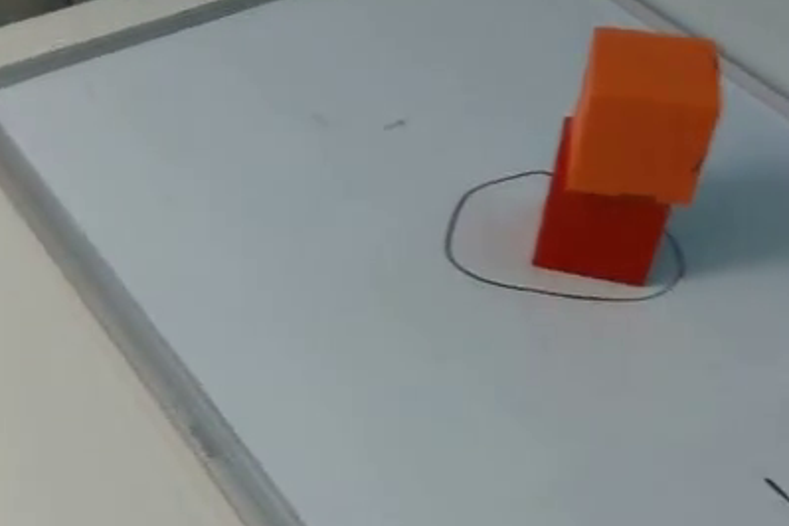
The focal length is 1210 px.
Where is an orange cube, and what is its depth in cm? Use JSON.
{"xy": [647, 111], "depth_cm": 48.4}
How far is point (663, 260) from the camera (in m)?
0.572
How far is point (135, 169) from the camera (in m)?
0.628
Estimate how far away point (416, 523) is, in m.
0.476
